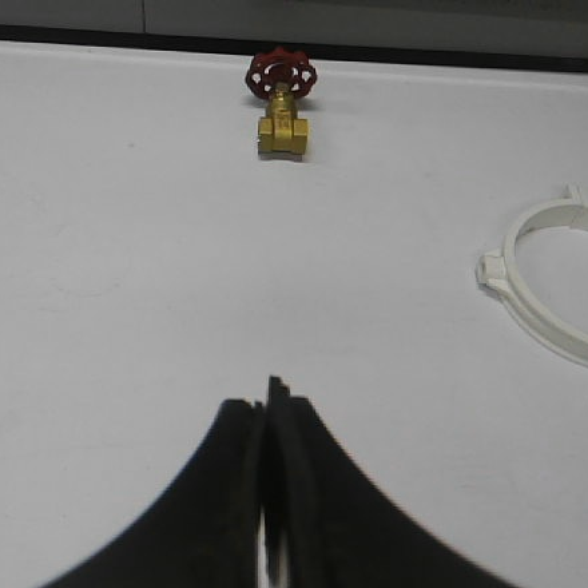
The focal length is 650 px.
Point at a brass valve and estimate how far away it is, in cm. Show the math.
Location: (281, 76)
Edge pixels: (278, 151), (282, 48)
Span in pixels = √((282 − 278)² + (151 − 48)²) = 103 px
Physical span ≈ 7.5 cm
Distance from the camera = focal length × physical span ÷ span in pixels = 650 × 7.5 ÷ 103 = 47.3 cm
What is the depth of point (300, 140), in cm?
45.6
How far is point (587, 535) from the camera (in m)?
0.320
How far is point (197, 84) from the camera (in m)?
0.513
